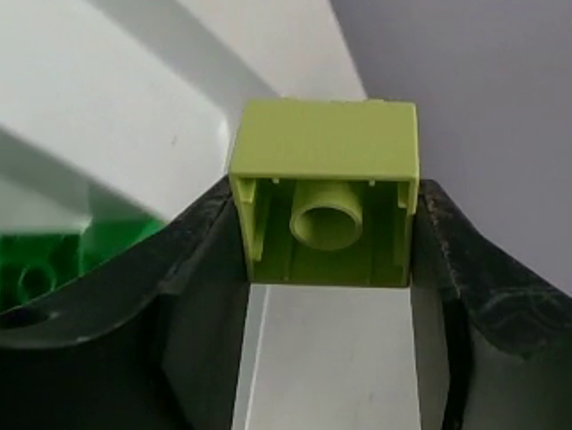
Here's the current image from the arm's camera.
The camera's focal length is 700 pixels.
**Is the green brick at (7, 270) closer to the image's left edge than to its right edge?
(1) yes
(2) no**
1

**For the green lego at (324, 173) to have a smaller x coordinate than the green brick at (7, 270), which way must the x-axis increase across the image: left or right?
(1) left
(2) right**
1

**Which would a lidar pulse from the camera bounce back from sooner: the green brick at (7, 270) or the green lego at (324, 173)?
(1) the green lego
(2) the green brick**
1

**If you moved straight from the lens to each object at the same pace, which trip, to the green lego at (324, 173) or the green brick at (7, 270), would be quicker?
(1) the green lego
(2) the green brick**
1

